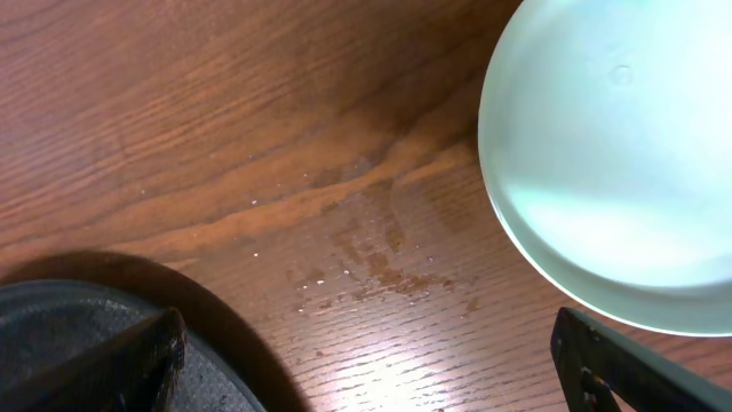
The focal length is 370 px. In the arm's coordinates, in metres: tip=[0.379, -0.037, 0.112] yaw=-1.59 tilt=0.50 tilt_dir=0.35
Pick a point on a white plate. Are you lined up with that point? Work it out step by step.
White plate: at (619, 160)
Going straight down, the gripper lands at: (404, 271)
Error right in the image ~ 0.111 m
Error up in the image ~ 0.061 m
Image right, in the arm's axes = (cos(yaw), sin(yaw)) = (cos(-1.59), sin(-1.59)) = (-0.019, -1.000)
Image up, in the arm's axes = (-sin(yaw), cos(yaw)) = (1.000, -0.019)
Move = error right * image right + error up * image up = 0.111 * (-0.019, -1.000) + 0.061 * (1.000, -0.019) = (0.059, -0.112) m
Target = tip + move = (0.379, -0.037) + (0.059, -0.112) = (0.438, -0.149) m
Distance to move = sqrt(0.059**2 + (-0.112)**2) = 0.127 m
Lined up (within 0.02 m)? 0.127 >= 0.02, so no
